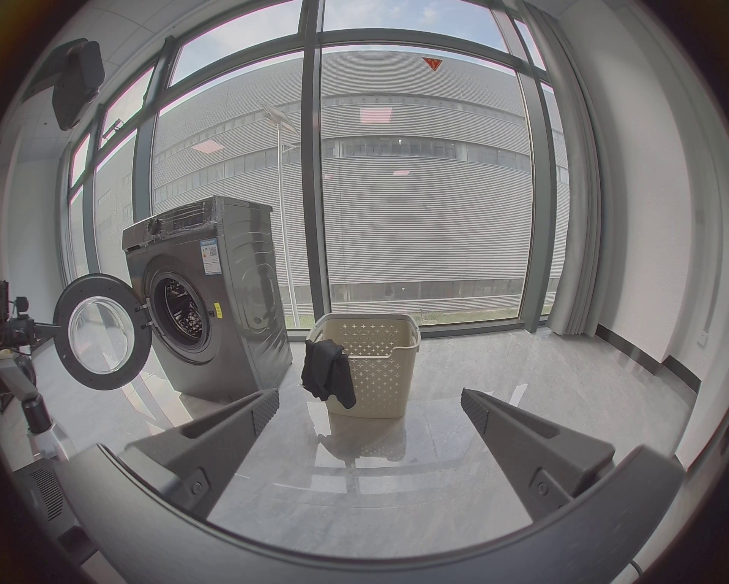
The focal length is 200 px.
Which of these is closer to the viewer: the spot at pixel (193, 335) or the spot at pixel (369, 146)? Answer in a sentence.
The spot at pixel (193, 335) sits closer.
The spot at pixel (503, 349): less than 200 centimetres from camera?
Yes
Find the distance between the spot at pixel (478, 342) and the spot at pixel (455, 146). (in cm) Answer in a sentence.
I get 124.5 centimetres.
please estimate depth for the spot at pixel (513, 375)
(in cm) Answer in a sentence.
I'd say 83.1 centimetres.
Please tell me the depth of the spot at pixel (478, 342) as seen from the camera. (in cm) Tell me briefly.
Close to 116.9 centimetres.
